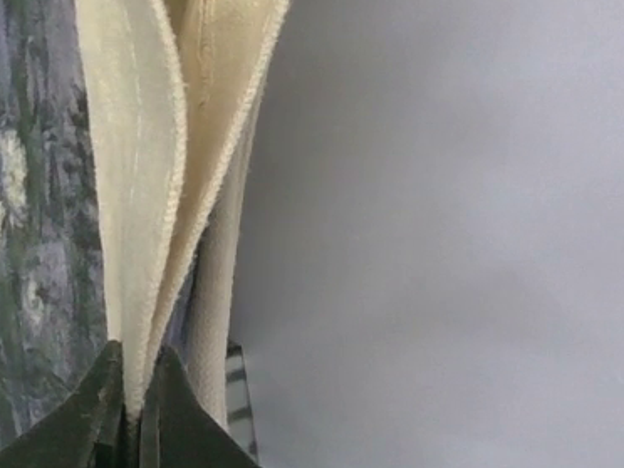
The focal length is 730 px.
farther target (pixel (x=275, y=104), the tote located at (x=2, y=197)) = pixel (x=275, y=104)
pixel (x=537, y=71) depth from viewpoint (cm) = 28.0
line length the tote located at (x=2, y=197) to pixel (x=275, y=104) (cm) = 23.8
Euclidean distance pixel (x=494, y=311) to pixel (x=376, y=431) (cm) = 12.0
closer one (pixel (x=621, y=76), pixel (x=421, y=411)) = pixel (x=621, y=76)
